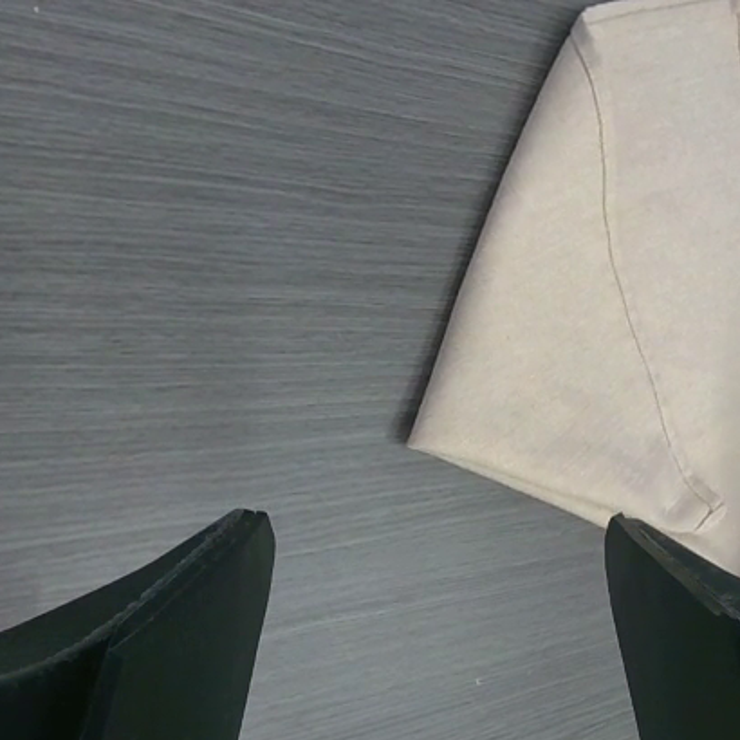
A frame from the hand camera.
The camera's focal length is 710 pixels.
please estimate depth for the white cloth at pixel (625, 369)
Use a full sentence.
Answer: The white cloth at pixel (625, 369) appears at a camera distance of 41.5 cm.
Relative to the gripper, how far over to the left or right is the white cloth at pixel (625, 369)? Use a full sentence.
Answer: The TCP must translate sideways to align with the white cloth at pixel (625, 369), by 10.6 cm to the right.
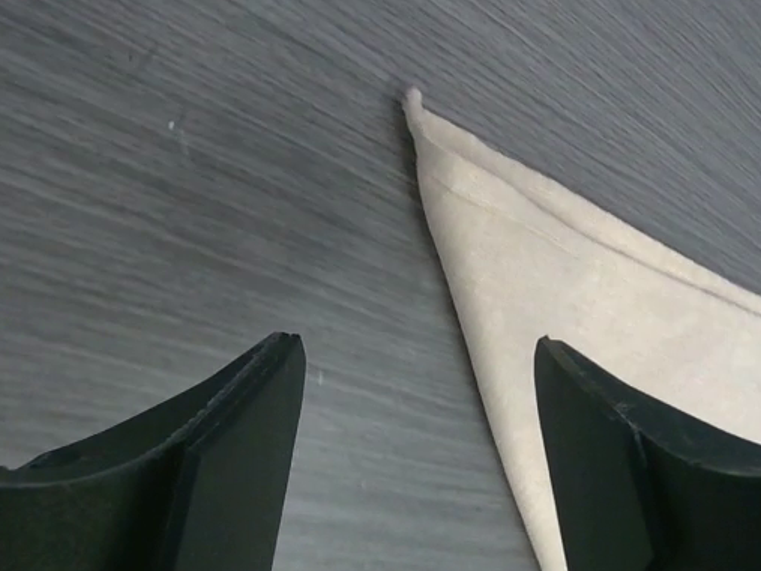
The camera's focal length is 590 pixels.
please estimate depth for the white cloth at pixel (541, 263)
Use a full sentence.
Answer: The white cloth appears at a camera distance of 22.4 cm.
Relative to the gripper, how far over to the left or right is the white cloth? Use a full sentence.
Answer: The TCP must translate sideways to align with the white cloth, by 4.6 cm to the right.
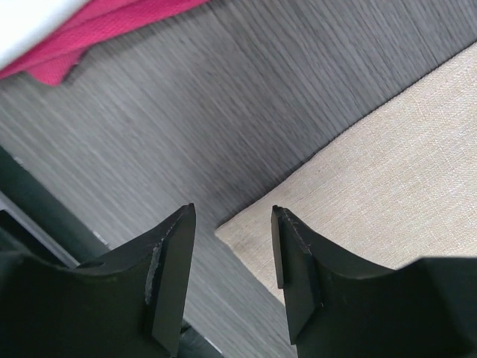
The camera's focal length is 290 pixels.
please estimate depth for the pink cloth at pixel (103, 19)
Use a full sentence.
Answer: The pink cloth appears at a camera distance of 11.8 cm.
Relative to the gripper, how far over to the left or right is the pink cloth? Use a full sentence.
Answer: The TCP must translate sideways to align with the pink cloth, by 5.3 cm to the left.
